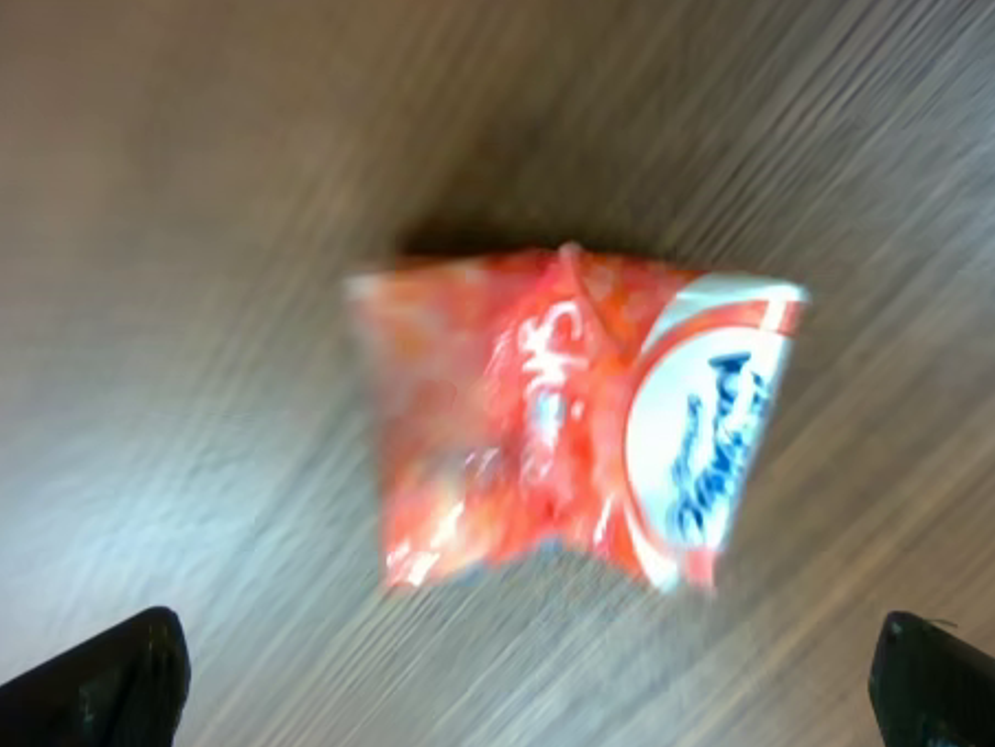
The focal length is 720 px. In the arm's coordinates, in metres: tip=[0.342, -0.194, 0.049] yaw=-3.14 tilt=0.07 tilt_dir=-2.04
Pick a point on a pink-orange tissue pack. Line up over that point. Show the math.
Pink-orange tissue pack: at (576, 365)
Going straight down, the gripper lands at: (524, 531)
Gap right in the picture: about 0.008 m
Gap up in the picture: about 0.028 m
Picture right, in the arm's axes = (cos(yaw), sin(yaw)) = (cos(-3.14), sin(-3.14)) = (-1.000, -0.002)
Picture up, in the arm's axes = (-sin(yaw), cos(yaw)) = (0.002, -1.000)
Move = gap right * picture right + gap up * picture up = 0.008 * (-1.000, -0.002) + 0.028 * (0.002, -1.000) = (-0.008, -0.028) m
Goal = tip + move = (0.342, -0.194) + (-0.008, -0.028) = (0.334, -0.222) m
Distance to move = sqrt((-0.008)^2 + (-0.028)^2) = 0.029 m
Already lined up (within 0.02 m)? 0.029 >= 0.02, so no
